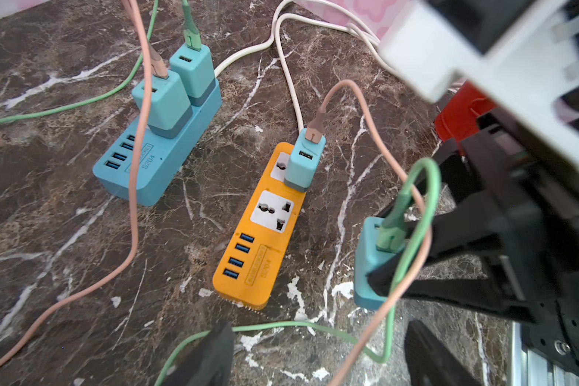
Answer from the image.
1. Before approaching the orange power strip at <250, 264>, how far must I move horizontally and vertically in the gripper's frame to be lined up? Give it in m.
Move 0.060 m to the left and 0.061 m down.
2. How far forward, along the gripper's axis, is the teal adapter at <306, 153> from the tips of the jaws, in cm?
About 15.3 cm, forward only.
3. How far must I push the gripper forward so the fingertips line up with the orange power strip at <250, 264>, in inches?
About 4.0 in.
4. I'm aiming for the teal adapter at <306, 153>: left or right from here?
Pretty sure it's left.
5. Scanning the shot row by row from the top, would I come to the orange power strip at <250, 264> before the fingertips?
Yes.
